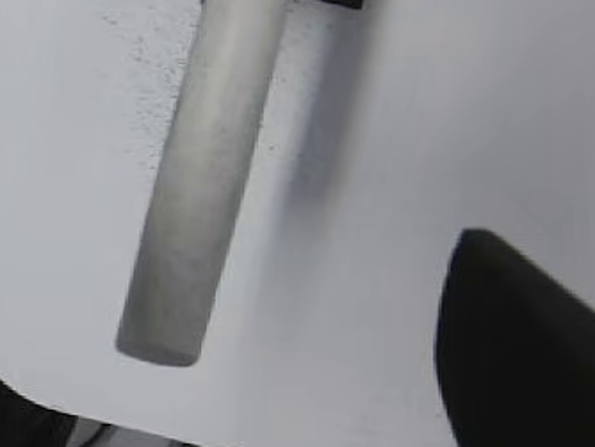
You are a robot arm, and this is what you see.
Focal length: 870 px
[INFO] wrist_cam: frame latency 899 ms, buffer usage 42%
how far forward along the gripper's axis is the point seen at <216, 84> relative to the finger tips -> 2.5 inches.
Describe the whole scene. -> A pale, translucent-looking rod with a rounded end lies at a slant over a white surface dotted with small dark specks near the top. A dark, tapered shape, probably part of the gripper, comes in from the right. Dark areas show past the surface's edge at the lower left.
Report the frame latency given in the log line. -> 899 ms
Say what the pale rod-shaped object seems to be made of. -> It looks like cloudy, translucent plastic.
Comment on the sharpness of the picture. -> The picture is soft and somewhat blurry, with little fine detail.
